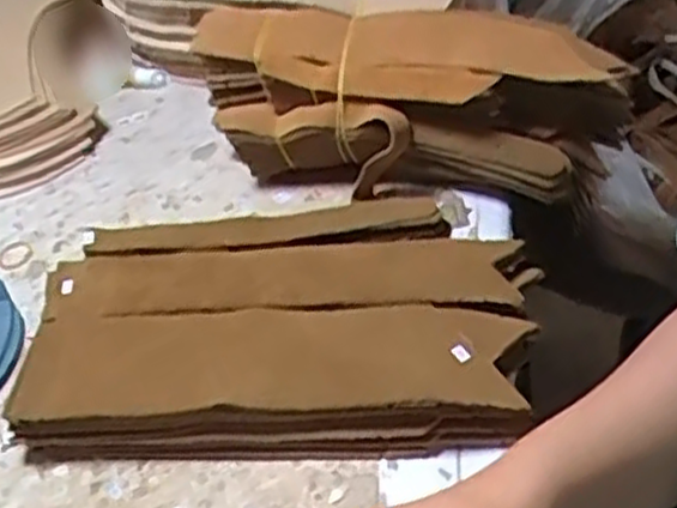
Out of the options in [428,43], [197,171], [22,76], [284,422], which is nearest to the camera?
[284,422]

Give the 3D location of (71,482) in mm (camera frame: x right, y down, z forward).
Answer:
(-129, 111, 447)

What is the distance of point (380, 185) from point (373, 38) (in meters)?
0.08

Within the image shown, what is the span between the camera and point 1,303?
51.5 centimetres

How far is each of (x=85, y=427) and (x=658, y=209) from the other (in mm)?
435

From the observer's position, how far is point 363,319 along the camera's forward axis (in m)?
0.43

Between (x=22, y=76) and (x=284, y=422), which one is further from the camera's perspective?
(x=22, y=76)

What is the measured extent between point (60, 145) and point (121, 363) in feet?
0.66

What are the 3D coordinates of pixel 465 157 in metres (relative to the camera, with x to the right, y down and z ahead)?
(0.068, -0.052, 0.490)

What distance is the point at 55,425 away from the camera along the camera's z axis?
0.44 meters

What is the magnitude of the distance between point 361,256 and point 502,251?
71mm

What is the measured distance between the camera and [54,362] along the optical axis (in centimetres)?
45.6

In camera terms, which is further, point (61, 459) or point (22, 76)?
point (22, 76)

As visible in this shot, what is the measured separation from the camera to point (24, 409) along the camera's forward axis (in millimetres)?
435

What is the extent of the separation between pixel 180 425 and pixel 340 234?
125 millimetres

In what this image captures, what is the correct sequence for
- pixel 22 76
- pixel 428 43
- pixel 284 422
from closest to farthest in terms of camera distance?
pixel 284 422 < pixel 428 43 < pixel 22 76

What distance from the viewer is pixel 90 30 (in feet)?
2.21

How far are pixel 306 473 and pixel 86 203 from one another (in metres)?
0.25

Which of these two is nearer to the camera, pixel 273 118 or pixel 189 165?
pixel 273 118

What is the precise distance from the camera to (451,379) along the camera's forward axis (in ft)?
1.32

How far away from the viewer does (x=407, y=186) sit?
0.53 m

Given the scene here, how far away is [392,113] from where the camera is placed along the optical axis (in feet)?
1.58

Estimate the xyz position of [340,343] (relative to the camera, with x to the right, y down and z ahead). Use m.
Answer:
(0.001, 0.041, 0.424)
